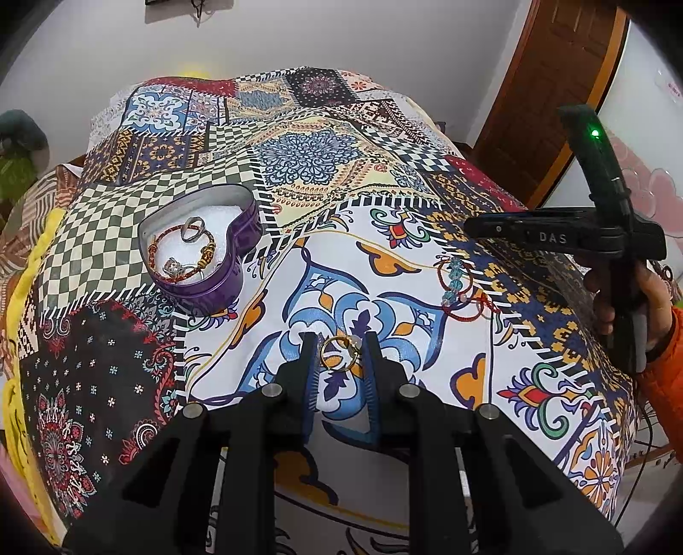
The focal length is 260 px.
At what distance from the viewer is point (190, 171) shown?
27.3 centimetres

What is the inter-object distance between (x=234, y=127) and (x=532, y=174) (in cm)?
173.0

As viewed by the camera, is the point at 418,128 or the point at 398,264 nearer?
the point at 398,264

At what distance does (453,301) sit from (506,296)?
0.148 feet

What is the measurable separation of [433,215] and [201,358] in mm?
207

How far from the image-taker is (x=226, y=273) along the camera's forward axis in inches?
5.91

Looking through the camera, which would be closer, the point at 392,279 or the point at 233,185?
the point at 392,279

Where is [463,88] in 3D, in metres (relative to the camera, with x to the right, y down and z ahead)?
(0.880, -1.352, 1.394)

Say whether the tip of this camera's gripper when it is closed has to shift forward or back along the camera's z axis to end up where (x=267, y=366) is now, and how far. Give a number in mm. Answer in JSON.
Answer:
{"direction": "back", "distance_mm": 18}

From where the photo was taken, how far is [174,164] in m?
0.289

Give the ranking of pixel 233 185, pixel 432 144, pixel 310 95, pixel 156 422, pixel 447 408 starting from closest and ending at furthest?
pixel 447 408 → pixel 156 422 → pixel 233 185 → pixel 432 144 → pixel 310 95

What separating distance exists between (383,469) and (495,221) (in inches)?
7.48

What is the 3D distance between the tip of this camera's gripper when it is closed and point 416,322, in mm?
40

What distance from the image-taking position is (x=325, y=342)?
121 millimetres

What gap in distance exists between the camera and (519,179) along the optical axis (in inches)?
54.81

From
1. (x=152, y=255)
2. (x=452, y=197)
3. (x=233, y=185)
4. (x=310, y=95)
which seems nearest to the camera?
(x=152, y=255)

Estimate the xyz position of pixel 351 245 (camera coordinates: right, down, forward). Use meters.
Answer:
(0.006, -0.018, 0.163)

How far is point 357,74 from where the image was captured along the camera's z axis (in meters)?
0.593

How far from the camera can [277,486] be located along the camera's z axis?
0.072 m

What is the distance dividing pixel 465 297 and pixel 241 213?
0.156 metres

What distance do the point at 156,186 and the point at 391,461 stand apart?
0.328 m

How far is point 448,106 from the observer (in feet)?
4.955

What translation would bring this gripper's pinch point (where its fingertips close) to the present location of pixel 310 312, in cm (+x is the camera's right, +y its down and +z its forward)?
(-1.6, -1.6, 0.1)

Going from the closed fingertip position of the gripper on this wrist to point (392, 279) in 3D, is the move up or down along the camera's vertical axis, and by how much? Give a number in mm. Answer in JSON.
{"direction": "up", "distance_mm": 32}

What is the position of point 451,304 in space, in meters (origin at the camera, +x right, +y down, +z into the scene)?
(0.063, 0.017, 0.142)

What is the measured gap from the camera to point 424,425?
0.060 m
